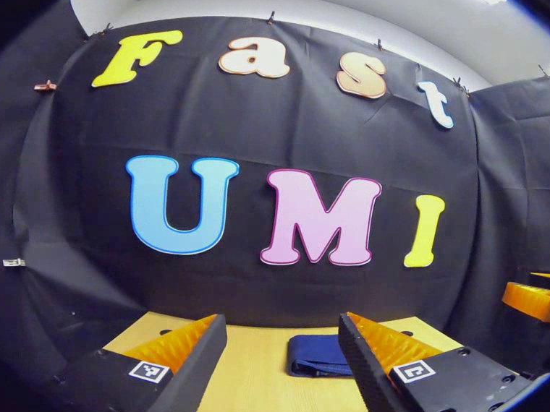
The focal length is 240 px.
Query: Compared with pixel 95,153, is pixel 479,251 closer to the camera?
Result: nope
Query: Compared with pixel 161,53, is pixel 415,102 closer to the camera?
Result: nope
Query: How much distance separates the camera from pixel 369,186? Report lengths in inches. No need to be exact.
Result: 27 inches
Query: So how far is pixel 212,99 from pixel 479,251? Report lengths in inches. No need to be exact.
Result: 49 inches
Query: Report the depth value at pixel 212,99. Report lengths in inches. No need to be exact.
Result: 25 inches
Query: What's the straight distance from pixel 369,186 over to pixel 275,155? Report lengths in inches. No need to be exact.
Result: 12 inches
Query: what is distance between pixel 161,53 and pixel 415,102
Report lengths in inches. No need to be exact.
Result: 39 inches
